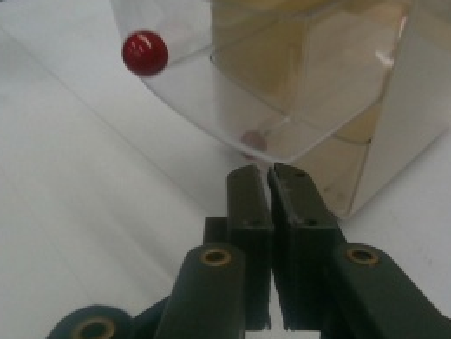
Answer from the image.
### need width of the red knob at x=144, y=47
1.6 cm.

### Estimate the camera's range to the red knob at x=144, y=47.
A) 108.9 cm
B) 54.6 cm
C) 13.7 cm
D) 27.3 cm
C

